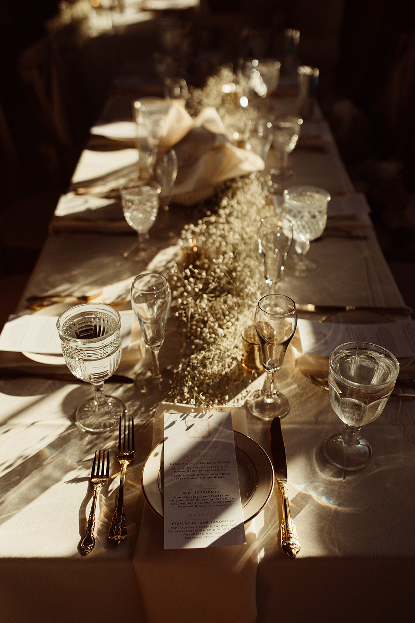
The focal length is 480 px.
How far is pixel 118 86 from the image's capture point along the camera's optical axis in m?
3.17

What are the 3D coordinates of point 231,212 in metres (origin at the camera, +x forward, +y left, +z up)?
(1.81, -0.09, 0.37)

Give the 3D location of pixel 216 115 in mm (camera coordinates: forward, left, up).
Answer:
(2051, -38, 833)

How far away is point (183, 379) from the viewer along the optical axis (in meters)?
1.16

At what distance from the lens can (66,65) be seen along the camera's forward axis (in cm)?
448

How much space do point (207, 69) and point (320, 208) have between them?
7.46ft

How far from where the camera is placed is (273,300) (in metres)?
1.10

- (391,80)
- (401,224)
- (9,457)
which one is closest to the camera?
(9,457)

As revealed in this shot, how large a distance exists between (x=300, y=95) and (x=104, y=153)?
1169 mm

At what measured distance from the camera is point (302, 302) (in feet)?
4.78

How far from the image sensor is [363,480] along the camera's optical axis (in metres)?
0.96

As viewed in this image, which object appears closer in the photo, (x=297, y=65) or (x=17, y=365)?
(x=17, y=365)

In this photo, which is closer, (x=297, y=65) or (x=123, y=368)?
(x=123, y=368)

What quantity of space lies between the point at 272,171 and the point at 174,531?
5.61 feet

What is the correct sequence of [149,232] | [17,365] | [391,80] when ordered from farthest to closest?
[391,80] > [149,232] > [17,365]

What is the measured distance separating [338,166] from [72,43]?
3565 millimetres

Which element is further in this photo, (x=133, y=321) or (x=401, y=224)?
(x=401, y=224)

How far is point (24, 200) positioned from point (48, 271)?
1.40 m

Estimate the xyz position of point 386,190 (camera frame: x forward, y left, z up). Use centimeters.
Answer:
(298, -110, 75)

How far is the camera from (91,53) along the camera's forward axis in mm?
4352

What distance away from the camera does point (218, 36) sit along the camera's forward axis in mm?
4508

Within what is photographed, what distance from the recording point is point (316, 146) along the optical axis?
2439 millimetres

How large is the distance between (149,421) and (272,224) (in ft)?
2.29
